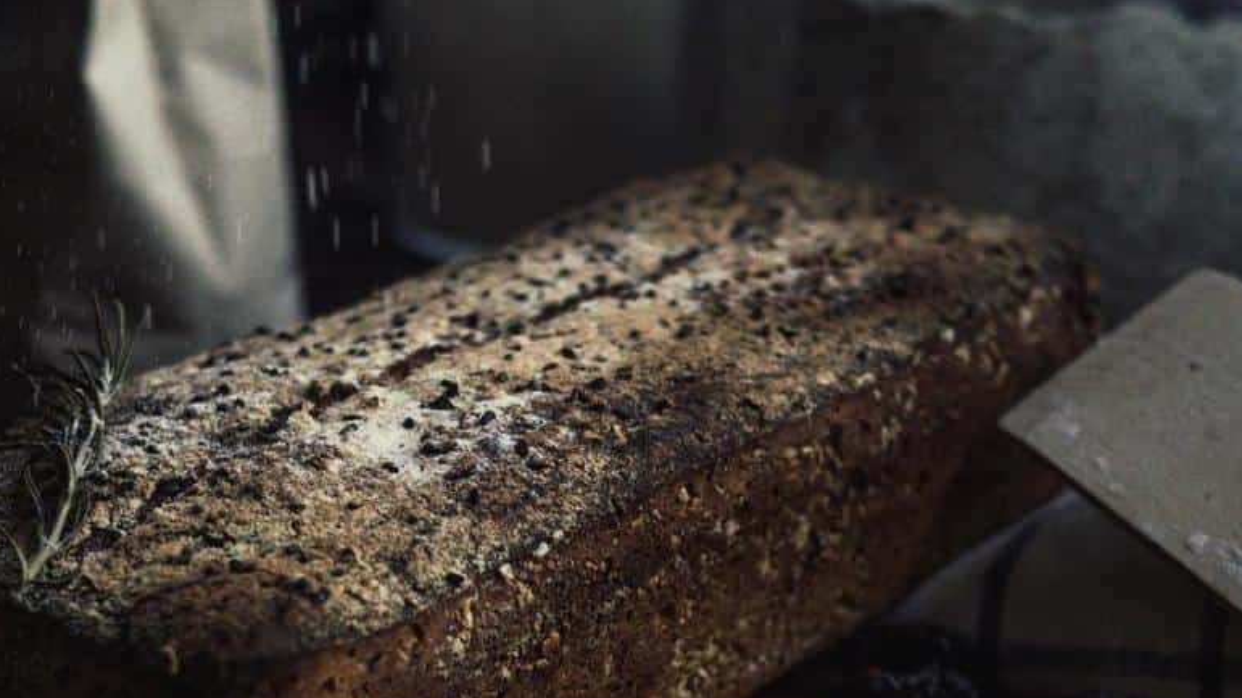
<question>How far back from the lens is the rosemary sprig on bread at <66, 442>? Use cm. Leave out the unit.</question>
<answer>54.2</answer>
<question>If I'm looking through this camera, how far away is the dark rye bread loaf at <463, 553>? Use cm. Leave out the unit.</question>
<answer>53.3</answer>
